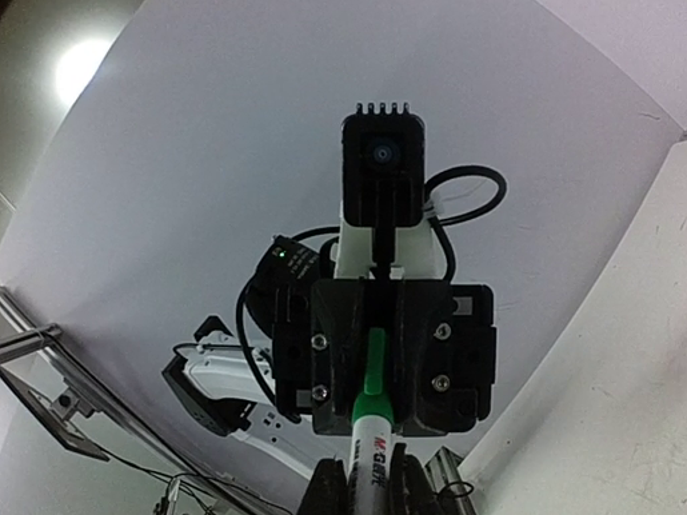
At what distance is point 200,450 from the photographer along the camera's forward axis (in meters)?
0.752

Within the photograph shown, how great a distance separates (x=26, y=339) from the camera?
665mm

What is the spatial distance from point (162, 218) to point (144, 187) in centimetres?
6.2

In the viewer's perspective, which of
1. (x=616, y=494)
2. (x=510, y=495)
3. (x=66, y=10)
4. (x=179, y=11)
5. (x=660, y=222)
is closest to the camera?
(x=616, y=494)

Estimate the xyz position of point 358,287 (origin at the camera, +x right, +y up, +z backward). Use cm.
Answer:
(0.6, -1.2, -18.3)

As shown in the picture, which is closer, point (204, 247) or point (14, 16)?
point (204, 247)

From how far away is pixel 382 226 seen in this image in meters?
0.203

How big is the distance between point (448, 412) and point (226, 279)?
0.598 metres

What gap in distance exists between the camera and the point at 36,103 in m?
1.113

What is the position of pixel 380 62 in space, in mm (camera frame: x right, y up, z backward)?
(60, 322, -710)

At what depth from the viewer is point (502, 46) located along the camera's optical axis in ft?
2.292

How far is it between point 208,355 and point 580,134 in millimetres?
681

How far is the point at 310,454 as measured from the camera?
0.533 metres

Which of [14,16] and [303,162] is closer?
[303,162]

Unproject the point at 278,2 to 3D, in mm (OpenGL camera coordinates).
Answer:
(-117, 439, -704)

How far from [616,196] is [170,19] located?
0.855m

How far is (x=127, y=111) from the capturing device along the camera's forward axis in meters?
0.718

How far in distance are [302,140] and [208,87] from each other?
18.9cm

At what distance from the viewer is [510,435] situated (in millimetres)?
652

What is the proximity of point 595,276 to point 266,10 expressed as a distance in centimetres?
73.7

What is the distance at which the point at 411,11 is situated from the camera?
70.1 centimetres

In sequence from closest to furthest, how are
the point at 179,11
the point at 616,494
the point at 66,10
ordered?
the point at 616,494 < the point at 179,11 < the point at 66,10

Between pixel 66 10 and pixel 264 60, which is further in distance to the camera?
pixel 66 10
